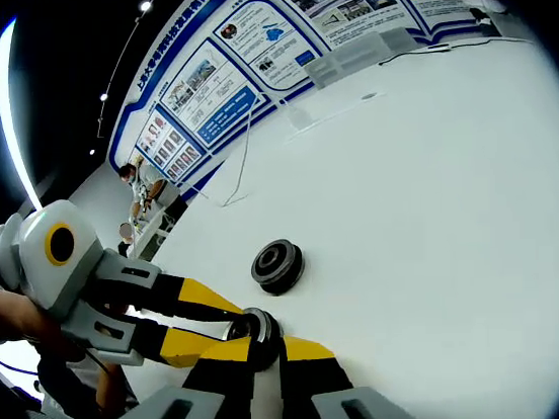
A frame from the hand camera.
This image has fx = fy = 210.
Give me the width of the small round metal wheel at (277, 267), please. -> 4.1 centimeters, roughly.
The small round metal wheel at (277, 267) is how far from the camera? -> Roughly 15.8 centimeters from the viewpoint.
